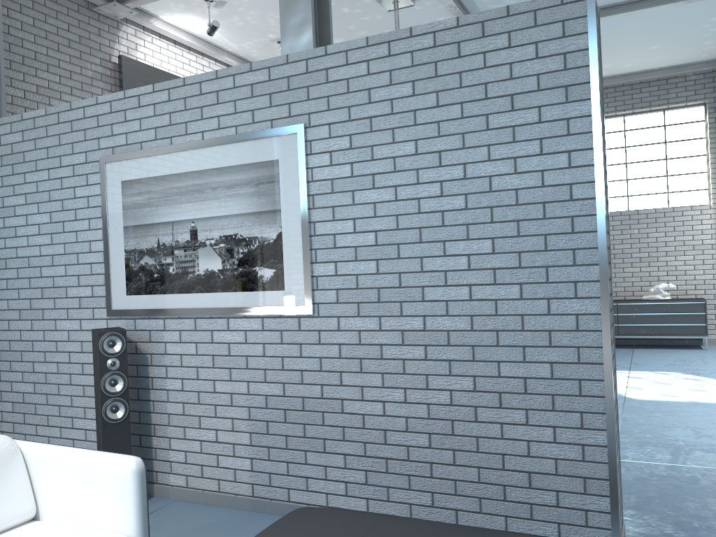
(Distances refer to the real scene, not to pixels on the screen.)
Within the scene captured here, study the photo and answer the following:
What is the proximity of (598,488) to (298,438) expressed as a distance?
59.8 inches

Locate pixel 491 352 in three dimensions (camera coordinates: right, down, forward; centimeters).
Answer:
(62, 39, 289)

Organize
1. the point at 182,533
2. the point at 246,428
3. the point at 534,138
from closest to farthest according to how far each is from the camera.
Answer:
the point at 534,138, the point at 182,533, the point at 246,428

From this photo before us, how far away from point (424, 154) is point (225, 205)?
1.20 meters

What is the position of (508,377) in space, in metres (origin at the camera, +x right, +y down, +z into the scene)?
(0.70, 0.51, 2.86)

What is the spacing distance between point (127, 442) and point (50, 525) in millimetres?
1103

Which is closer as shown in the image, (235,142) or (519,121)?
(519,121)

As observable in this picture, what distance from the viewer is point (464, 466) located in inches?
116

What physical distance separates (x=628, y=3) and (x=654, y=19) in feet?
2.39

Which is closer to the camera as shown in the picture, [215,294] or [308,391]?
[308,391]

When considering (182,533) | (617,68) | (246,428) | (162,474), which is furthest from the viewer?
(617,68)

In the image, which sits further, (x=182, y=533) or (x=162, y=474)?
(x=162, y=474)

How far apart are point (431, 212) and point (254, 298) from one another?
3.65 ft

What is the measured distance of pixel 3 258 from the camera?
4353mm

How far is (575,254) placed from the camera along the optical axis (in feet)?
8.95

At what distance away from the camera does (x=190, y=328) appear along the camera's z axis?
144 inches

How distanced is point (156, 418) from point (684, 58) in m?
8.31

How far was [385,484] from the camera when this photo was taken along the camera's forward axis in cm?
314

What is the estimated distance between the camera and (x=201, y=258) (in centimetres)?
359

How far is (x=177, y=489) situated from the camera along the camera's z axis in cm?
370

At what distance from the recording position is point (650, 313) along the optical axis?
344 inches

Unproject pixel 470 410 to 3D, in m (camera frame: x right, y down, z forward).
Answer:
(0.53, 0.67, 2.94)

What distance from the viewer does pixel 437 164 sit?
2.99 metres
